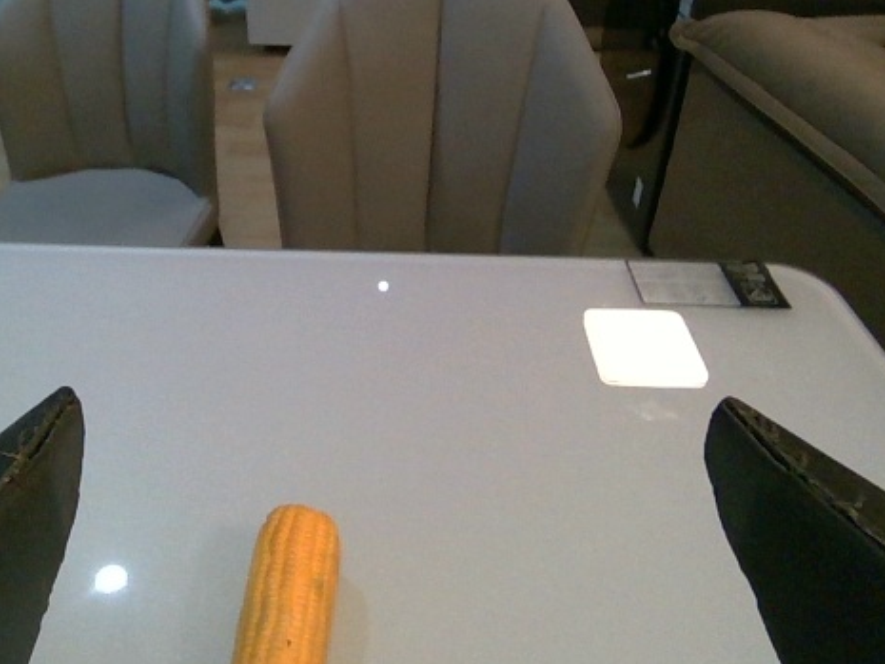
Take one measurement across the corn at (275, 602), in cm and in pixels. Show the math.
Real size ≈ 4.7 cm
Edges: (244, 598), (331, 610)
Size in the image = √((331 − 244)² + (610 − 598)²) = 88 px
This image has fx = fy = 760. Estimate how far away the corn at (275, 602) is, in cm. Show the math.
Distance from the camera = focal length × real size ÷ size in the image = 760 × 4.7 ÷ 88 = 40.6 cm
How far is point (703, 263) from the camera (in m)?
0.77
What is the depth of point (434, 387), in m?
0.62
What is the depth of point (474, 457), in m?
0.56
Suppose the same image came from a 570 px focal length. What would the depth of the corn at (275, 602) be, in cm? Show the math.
Distance from the camera = focal length × real size ÷ size in the image = 570 × 4.7 ÷ 88 = 30.4 cm
